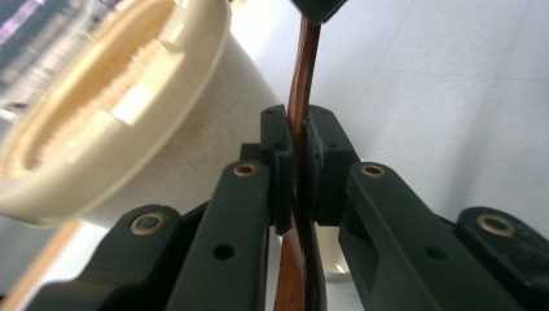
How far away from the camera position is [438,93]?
0.21 meters

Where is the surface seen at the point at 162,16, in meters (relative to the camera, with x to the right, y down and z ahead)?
(-0.085, -0.107, 0.215)

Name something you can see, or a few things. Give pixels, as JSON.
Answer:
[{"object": "brown spoon handle", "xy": [301, 78]}]

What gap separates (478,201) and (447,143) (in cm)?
4.4

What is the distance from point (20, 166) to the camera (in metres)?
0.17

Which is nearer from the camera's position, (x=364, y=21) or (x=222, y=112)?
(x=222, y=112)

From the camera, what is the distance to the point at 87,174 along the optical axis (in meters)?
0.12

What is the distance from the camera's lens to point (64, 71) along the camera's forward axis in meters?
0.23

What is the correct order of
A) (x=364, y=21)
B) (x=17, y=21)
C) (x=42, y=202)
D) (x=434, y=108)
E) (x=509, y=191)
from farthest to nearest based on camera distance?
(x=17, y=21) > (x=364, y=21) > (x=434, y=108) > (x=509, y=191) > (x=42, y=202)

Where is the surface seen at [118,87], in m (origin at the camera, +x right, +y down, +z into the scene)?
(-0.128, -0.056, 0.231)

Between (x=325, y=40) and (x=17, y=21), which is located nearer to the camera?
(x=325, y=40)

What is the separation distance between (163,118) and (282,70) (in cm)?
22.7

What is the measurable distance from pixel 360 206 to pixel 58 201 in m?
0.13

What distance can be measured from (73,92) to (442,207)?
279 millimetres

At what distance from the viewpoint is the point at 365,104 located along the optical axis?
24.5 cm

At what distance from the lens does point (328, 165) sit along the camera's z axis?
3.36 inches

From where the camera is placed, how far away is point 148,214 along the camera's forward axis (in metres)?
0.07

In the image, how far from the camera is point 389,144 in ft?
0.70
